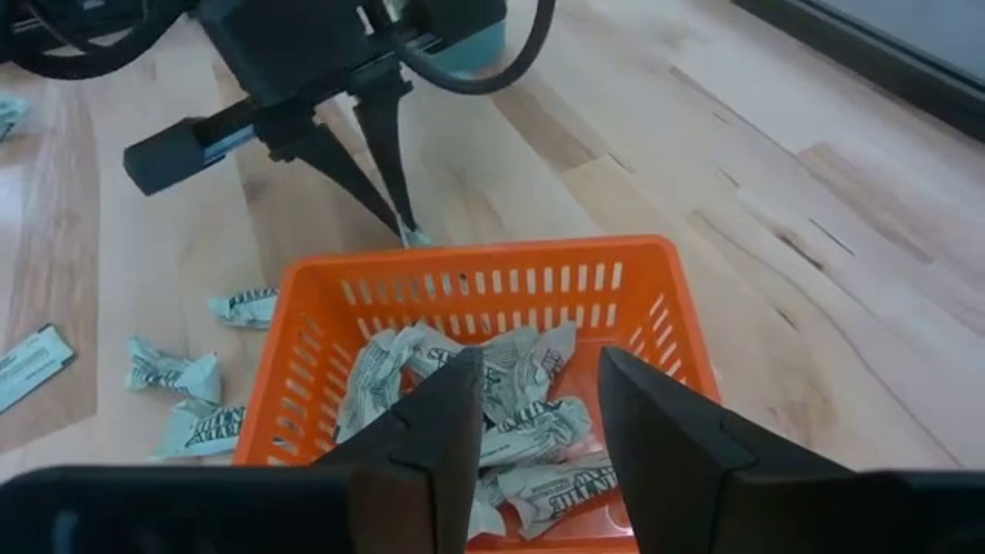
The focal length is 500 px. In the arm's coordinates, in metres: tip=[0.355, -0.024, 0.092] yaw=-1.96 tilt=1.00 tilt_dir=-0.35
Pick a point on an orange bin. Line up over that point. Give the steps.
Orange bin: at (607, 283)
Where the gripper would land: (540, 481)
Offset right in the picture ≈ 0.031 m
Offset up in the picture ≈ 0.073 m
Picture right, in the arm's axes = (cos(yaw), sin(yaw)) = (cos(-1.96), sin(-1.96)) = (-0.379, -0.925)
Picture up, in the arm's axes = (-sin(yaw), cos(yaw)) = (0.925, -0.379)
Move = offset right × picture right + offset up × picture up = 0.031 × (-0.379, -0.925) + 0.073 × (0.925, -0.379) = (0.056, -0.056) m
New position = tip + move = (0.355, -0.024) + (0.056, -0.056) = (0.411, -0.080) m
Distance to move = √(0.056² + (-0.056)²) = 0.079 m
Lined up to begin with (within 0.02 m)? 0.079 ≥ 0.02, so no
